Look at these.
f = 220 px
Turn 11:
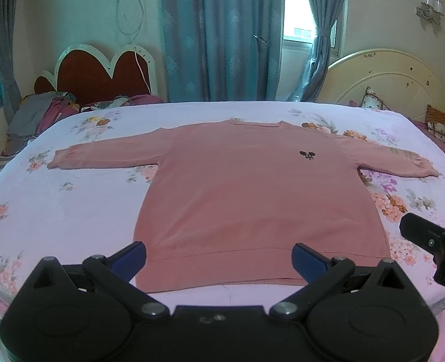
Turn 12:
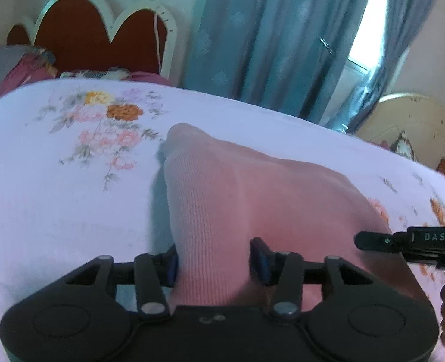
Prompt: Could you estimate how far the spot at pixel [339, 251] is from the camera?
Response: 0.18 m

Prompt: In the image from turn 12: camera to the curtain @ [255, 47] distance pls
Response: 1.07 m

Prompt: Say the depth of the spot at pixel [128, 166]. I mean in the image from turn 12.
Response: 0.23 m

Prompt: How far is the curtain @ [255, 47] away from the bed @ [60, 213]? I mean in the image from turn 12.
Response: 1.23 m

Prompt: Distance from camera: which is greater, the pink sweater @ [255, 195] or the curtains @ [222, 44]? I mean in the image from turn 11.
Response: The curtains

